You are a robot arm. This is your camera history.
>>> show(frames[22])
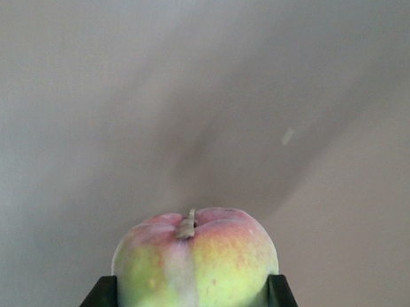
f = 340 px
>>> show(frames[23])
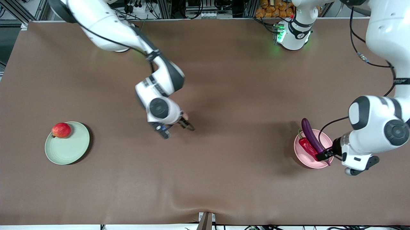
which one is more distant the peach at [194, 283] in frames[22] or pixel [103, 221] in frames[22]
pixel [103, 221] in frames[22]
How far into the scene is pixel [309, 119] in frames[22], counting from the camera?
0.232 m
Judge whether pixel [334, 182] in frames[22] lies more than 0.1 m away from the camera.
yes
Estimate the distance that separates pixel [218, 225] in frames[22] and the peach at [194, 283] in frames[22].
0.028 m
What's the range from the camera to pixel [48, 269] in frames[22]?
0.236 m
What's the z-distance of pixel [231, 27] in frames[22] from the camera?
0.208 m
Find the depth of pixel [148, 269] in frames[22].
0.138 m
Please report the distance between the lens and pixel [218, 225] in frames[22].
0.149 m
